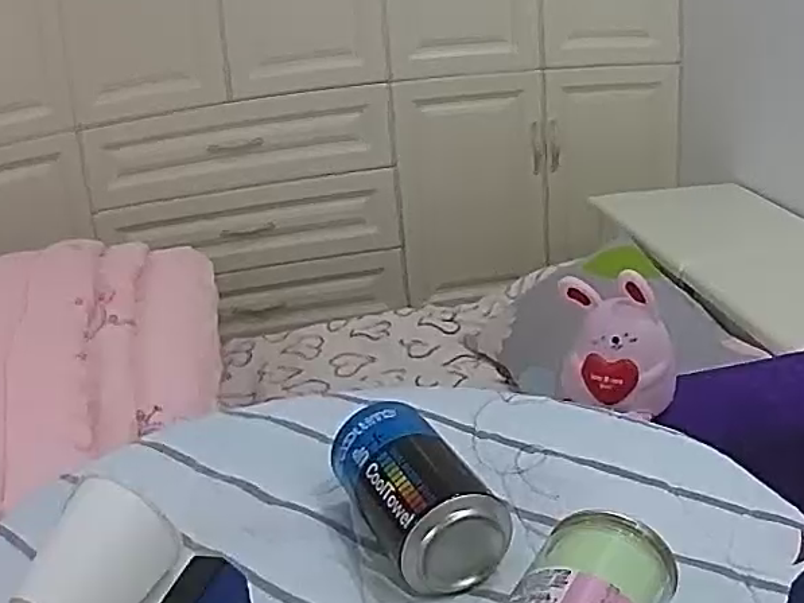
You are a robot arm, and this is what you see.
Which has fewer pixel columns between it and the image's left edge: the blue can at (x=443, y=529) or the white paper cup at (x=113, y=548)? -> the white paper cup
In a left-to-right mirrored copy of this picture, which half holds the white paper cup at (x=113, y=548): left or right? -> right
